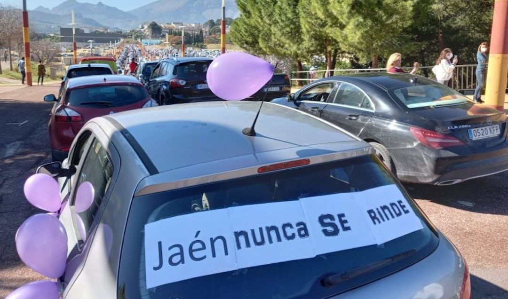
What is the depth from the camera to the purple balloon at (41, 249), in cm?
242.6
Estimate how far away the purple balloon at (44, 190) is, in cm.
327.5
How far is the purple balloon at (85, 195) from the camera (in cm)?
266.0
